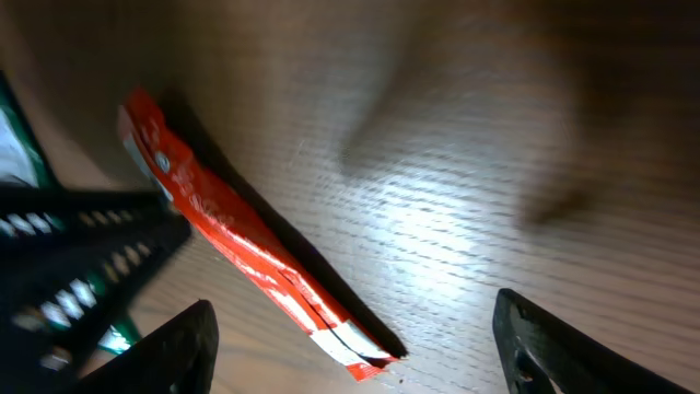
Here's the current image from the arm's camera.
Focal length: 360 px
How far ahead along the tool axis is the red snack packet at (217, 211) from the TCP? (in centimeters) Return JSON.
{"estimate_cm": 4.8}
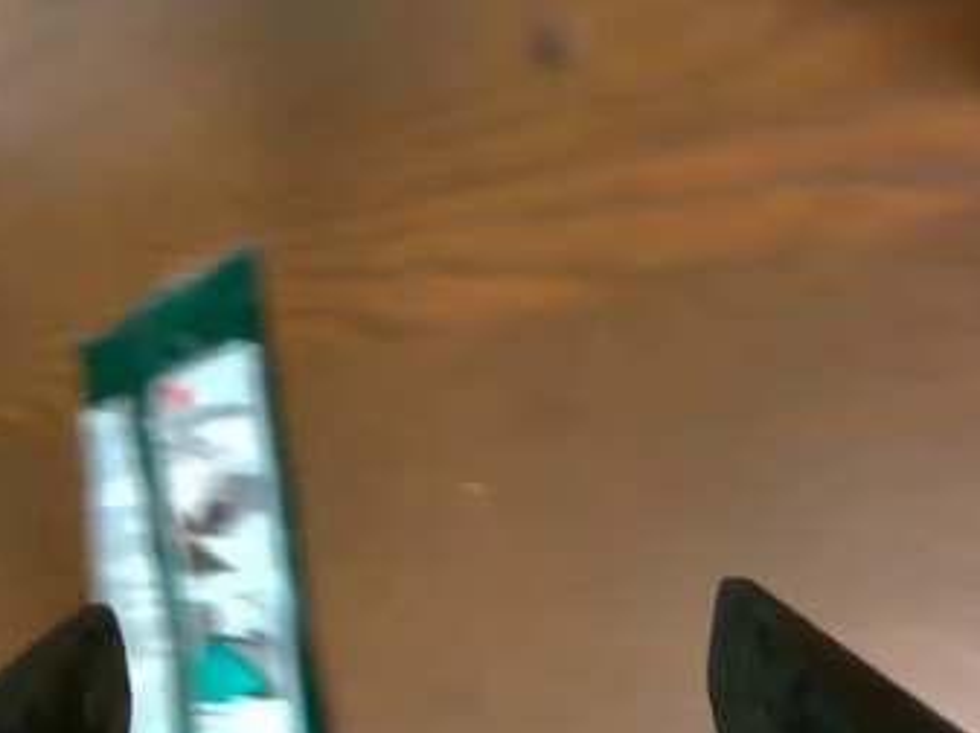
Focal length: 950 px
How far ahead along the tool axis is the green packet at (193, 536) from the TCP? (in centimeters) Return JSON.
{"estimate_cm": 23.5}
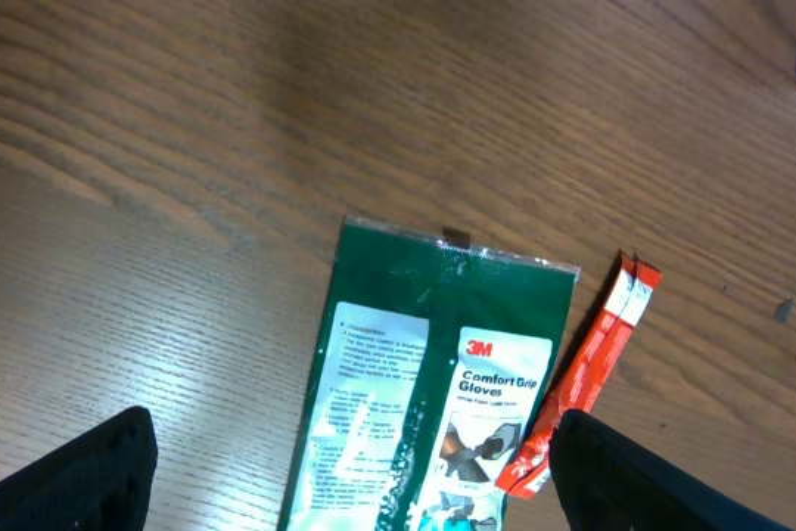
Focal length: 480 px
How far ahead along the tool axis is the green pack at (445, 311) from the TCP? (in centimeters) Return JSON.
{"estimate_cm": 15.0}
